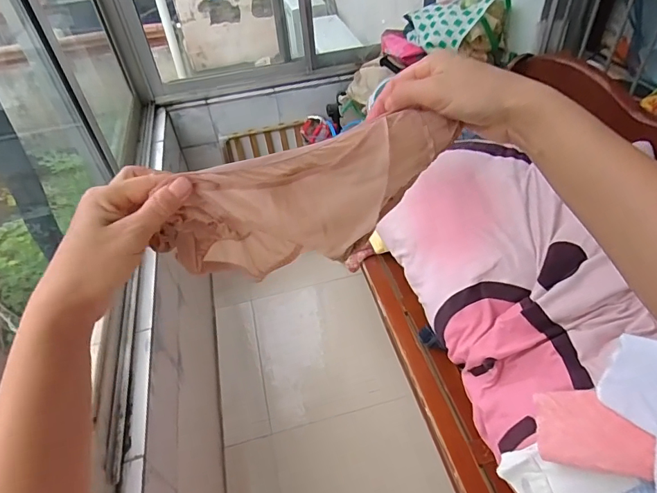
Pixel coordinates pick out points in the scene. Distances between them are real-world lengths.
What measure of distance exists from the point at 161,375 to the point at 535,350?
33.20 inches

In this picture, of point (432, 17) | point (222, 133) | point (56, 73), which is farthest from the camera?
point (222, 133)

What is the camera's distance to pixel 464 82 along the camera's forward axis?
311 millimetres

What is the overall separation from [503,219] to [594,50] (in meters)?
0.930

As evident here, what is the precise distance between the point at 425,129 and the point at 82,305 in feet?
0.930

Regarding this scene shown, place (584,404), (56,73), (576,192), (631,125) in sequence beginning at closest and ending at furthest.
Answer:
(576,192) < (584,404) < (56,73) < (631,125)

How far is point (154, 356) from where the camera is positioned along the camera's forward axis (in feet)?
3.294

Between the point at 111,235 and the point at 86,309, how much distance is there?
5.1 cm

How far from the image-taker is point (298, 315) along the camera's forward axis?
69.47 inches

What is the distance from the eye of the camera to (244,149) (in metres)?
1.968

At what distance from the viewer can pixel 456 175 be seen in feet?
3.627

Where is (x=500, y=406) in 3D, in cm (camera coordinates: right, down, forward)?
(37.9, 35.5, 95.4)

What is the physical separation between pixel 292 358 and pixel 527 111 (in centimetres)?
155.3

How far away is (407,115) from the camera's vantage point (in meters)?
0.354

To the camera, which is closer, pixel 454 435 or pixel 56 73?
pixel 56 73

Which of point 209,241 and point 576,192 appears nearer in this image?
point 576,192

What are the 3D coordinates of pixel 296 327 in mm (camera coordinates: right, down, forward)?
(-132, 329, 1759)

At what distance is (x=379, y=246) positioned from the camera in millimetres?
1521

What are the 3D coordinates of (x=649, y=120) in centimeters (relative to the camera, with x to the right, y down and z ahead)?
(78.6, -31.0, 105.7)

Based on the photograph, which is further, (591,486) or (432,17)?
(432,17)

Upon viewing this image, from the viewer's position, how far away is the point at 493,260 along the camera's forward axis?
1024 mm

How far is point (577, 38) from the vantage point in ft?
4.661

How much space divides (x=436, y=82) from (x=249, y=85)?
1750 millimetres
